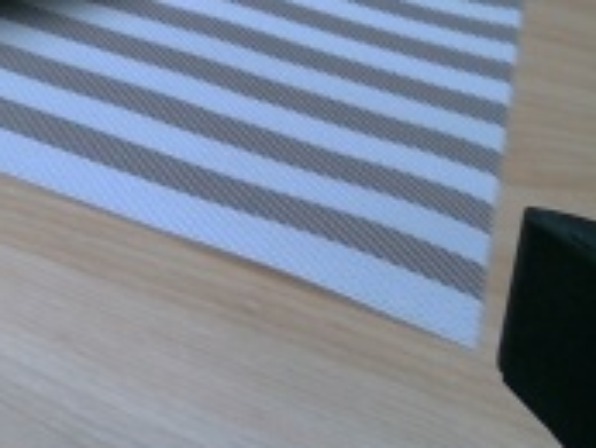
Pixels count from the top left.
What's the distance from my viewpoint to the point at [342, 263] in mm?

185

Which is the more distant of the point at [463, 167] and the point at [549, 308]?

point at [463, 167]

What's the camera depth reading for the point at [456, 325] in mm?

181

